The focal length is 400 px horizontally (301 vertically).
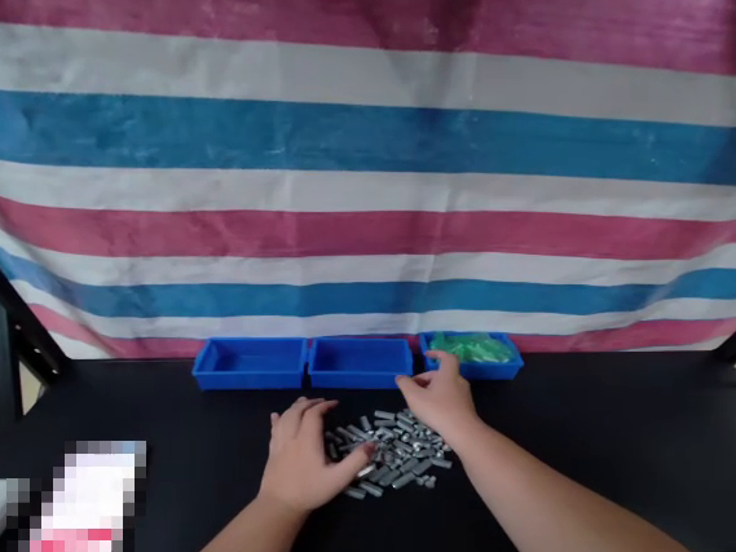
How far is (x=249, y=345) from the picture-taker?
624mm

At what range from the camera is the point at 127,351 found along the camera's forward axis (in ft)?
2.059

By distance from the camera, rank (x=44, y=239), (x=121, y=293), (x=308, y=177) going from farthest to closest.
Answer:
1. (x=121, y=293)
2. (x=44, y=239)
3. (x=308, y=177)

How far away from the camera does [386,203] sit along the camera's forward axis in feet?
1.548

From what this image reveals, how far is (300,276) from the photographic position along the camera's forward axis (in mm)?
528

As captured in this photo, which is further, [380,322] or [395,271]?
[380,322]

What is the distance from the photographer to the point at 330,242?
1.626ft

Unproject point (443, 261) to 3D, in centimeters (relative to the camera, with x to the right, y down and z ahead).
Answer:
(10.0, -2.3, 53.9)

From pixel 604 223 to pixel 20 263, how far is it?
78.8 cm

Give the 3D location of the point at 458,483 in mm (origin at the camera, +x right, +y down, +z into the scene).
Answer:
(104, 315, 420)

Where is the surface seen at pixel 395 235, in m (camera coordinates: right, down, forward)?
(0.034, -0.062, 0.502)

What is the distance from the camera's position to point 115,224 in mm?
459

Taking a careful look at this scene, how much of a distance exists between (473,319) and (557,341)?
0.181 m

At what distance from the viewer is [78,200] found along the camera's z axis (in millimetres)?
434

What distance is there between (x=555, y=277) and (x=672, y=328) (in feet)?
1.128

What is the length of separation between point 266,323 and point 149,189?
0.867ft

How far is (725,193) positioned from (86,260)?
30.48 inches

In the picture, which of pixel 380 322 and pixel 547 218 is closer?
pixel 547 218

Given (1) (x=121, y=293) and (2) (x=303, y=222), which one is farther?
(1) (x=121, y=293)

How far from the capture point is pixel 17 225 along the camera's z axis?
1.612 feet

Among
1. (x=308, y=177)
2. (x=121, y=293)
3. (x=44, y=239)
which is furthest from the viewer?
(x=121, y=293)

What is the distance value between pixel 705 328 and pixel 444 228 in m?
0.600

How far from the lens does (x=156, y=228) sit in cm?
46.6
